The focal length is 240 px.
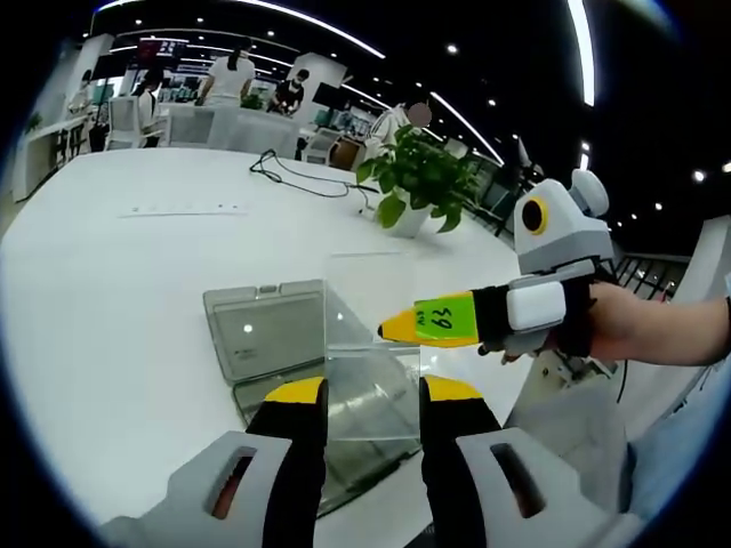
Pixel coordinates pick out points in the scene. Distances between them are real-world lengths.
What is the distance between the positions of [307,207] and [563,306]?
59.2 centimetres

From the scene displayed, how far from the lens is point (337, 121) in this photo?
11.215 ft

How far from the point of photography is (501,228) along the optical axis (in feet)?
6.150

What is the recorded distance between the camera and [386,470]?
0.445 ft

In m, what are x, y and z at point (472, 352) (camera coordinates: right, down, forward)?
(0.174, 0.138, 0.375)

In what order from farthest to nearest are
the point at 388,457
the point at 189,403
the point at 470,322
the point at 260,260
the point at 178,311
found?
the point at 260,260 → the point at 178,311 → the point at 388,457 → the point at 189,403 → the point at 470,322

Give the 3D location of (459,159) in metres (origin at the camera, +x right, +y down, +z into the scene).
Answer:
(0.241, -0.310, 0.578)

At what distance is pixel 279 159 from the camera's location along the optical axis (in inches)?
35.95

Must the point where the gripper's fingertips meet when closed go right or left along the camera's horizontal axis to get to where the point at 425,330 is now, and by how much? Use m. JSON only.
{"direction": "right", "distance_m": 0.022}

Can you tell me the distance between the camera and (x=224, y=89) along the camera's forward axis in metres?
1.316

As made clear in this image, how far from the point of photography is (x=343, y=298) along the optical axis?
0.436 ft

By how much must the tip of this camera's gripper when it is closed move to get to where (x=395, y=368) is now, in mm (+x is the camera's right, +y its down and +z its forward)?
(9, -8, 3)

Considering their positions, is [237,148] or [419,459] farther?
[237,148]

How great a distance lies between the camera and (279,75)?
3614 millimetres

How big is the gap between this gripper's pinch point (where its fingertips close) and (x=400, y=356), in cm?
1.9

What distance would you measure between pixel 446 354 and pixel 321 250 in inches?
11.26

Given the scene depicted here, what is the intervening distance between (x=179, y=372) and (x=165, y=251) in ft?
0.663

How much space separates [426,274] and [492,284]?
305 millimetres

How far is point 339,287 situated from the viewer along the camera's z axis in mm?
135

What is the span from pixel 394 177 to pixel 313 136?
2381 mm

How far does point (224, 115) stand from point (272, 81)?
4698 millimetres

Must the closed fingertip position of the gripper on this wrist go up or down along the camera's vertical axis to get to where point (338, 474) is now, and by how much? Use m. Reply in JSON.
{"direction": "down", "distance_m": 0.115}

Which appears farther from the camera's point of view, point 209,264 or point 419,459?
point 209,264

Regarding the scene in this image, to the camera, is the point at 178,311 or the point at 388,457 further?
the point at 178,311

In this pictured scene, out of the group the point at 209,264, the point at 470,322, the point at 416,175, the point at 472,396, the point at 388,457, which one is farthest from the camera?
the point at 416,175

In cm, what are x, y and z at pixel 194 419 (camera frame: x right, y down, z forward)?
(-14.9, 12.5, 13.3)

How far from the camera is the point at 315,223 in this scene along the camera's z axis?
1.742ft
